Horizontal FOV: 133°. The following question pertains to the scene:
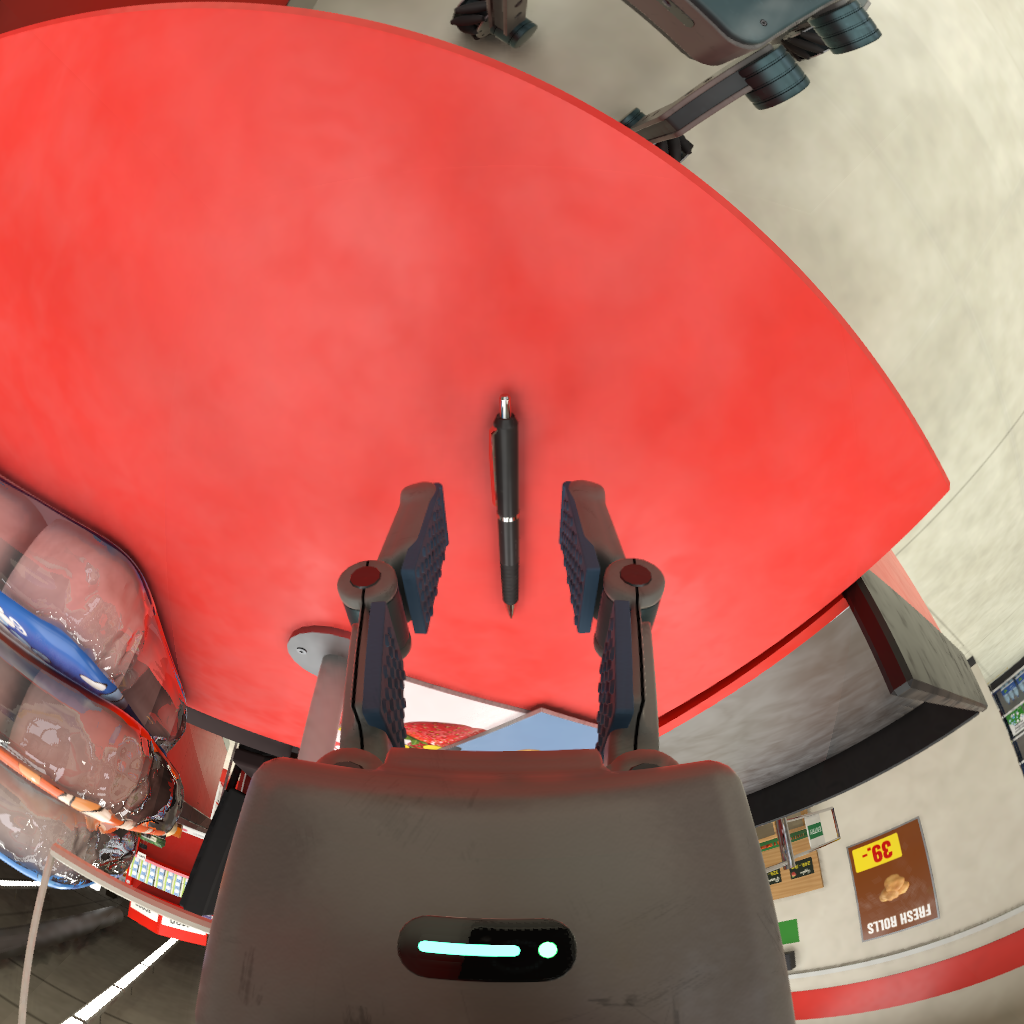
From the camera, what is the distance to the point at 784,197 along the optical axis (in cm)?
59.6

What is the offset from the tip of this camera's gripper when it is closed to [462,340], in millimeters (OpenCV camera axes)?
(-15, -71, 17)

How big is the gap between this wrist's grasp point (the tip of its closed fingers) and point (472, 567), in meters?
0.102

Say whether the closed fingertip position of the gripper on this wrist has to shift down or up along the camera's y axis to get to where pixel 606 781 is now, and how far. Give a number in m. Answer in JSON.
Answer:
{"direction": "down", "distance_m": 0.027}

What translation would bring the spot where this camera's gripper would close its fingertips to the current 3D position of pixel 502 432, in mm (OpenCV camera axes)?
(-1, -39, 32)

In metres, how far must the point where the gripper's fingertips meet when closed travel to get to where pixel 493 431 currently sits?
0.051

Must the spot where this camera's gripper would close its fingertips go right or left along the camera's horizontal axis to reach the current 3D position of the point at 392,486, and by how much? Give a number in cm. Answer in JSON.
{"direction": "left", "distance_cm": 5.2}

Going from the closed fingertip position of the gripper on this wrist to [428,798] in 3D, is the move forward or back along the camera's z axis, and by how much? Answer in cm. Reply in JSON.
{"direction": "back", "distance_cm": 8.9}

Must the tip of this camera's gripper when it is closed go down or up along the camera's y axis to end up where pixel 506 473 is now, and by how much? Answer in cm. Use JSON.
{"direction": "up", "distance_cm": 2.4}

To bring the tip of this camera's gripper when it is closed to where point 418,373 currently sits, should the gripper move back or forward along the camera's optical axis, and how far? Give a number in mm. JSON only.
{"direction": "forward", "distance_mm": 25}

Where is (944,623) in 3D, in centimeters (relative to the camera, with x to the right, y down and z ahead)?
(271.9, 70.1, 175.7)

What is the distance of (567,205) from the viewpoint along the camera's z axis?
12.0 cm

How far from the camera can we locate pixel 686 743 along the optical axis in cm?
45.3

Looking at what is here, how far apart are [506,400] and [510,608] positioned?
0.127 m

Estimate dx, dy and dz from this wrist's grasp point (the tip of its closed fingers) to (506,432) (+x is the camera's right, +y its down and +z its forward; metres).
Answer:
(0.001, -0.038, 0.032)

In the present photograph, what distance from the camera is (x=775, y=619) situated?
27.7 cm

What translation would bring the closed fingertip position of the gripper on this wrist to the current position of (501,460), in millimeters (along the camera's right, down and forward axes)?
(-1, -29, 41)

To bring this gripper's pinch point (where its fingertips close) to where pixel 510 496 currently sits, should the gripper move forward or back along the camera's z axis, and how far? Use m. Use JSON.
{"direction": "forward", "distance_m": 0.053}
